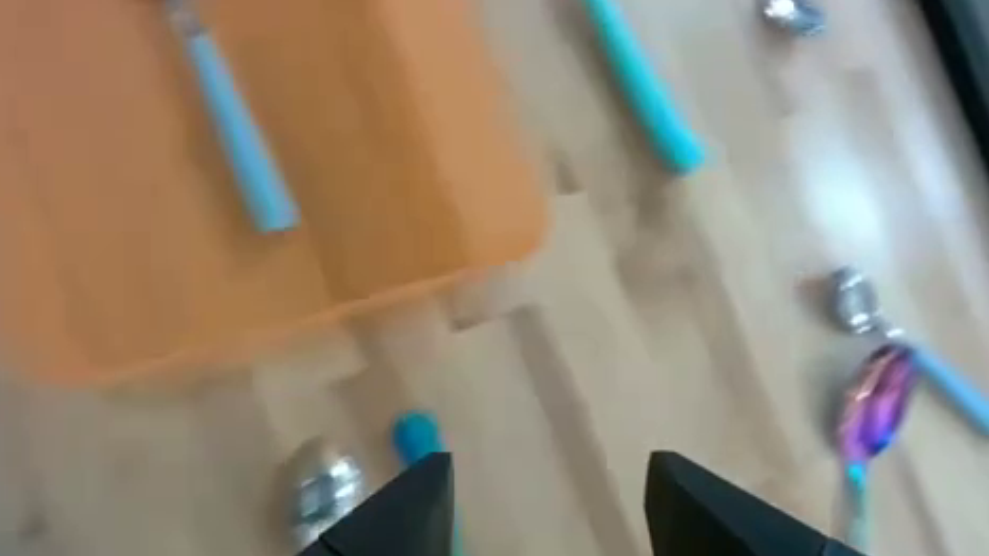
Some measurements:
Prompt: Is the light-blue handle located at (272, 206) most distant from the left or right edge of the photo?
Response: right

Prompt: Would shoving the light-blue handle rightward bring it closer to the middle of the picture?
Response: yes

